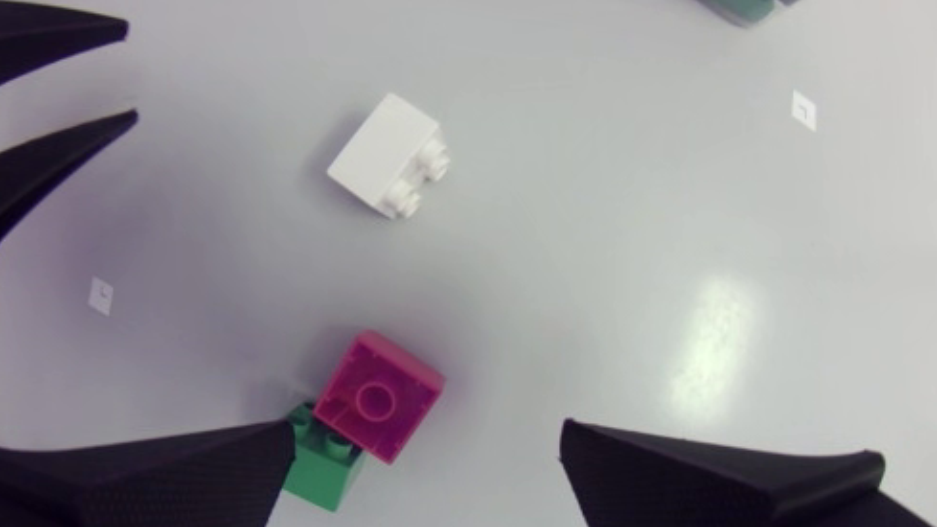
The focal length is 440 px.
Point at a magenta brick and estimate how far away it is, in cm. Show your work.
Location: (384, 389)
Endpoints: (338, 368), (419, 422)
Apparent span = √((419 - 338)² + (422 - 368)²) = 97 px
True span ≈ 3.2 cm
Depth = focal length · true span / apparent span = 440 · 3.2 / 97 = 14.5 cm
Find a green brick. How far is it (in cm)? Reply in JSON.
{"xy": [328, 462], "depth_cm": 13.1}
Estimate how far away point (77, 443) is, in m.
0.18
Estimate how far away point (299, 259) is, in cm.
15.7
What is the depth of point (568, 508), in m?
0.16
